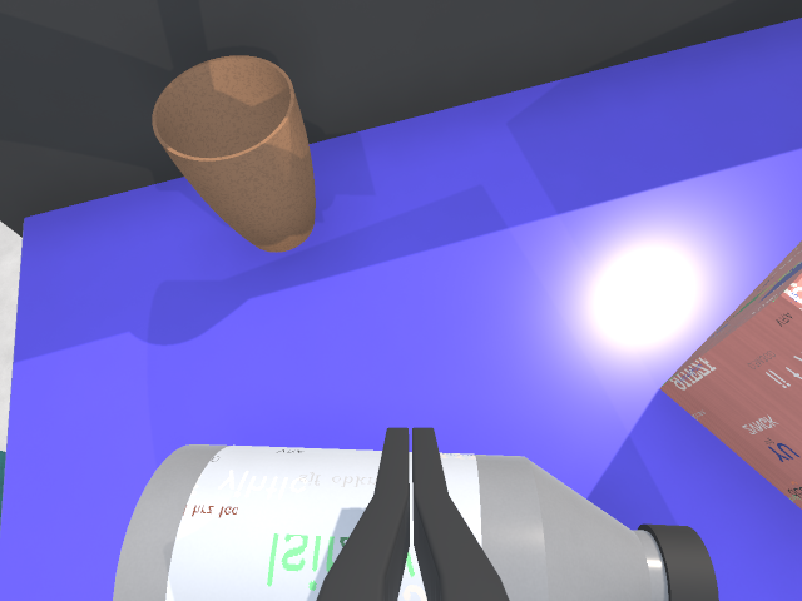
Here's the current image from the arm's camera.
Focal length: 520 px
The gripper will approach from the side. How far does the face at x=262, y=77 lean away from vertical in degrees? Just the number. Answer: 1
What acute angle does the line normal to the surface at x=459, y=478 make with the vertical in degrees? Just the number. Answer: 43
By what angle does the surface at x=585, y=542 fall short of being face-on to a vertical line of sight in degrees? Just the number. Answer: 37
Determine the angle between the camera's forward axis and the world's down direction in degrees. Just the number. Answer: 27
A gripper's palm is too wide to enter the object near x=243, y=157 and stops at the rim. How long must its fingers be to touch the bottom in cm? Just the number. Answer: 7.2
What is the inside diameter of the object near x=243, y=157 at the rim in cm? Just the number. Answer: 5.4
